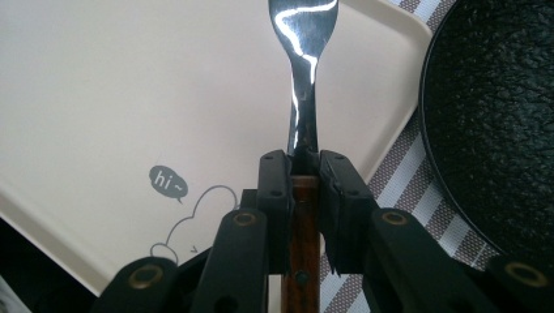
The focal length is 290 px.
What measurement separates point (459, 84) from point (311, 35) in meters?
0.125

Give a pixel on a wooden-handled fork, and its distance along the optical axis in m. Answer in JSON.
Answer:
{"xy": [303, 85], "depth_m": 0.095}

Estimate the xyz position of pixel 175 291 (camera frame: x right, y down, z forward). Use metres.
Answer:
(-0.019, 0.026, 0.054)

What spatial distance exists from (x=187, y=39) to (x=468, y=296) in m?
0.223

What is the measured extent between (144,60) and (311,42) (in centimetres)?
16.8

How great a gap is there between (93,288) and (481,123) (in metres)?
0.272

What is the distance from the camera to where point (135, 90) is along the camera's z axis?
0.213 meters

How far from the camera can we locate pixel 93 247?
204 mm

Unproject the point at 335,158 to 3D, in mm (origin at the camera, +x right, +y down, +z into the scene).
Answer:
(19, 1, 94)

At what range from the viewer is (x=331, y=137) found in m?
0.191

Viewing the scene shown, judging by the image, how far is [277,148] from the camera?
195mm

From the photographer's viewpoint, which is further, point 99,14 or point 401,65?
point 99,14

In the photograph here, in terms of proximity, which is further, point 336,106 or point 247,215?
point 336,106

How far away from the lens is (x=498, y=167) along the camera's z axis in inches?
6.55

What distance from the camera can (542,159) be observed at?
0.546ft

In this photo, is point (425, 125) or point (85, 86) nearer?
point (425, 125)

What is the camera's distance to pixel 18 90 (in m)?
0.226

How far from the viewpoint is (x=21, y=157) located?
0.219 m
